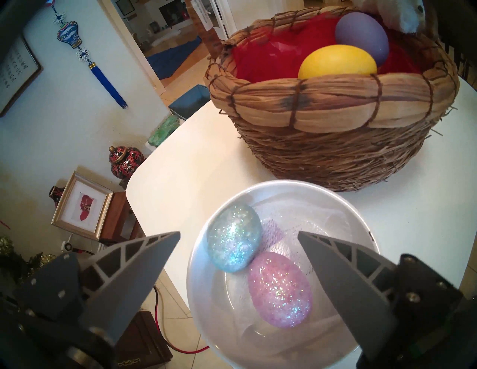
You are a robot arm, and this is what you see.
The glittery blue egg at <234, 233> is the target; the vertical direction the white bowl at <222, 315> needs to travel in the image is up.
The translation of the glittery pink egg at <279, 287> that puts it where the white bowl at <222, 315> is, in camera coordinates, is 4 cm left, 4 cm down and 2 cm forward.
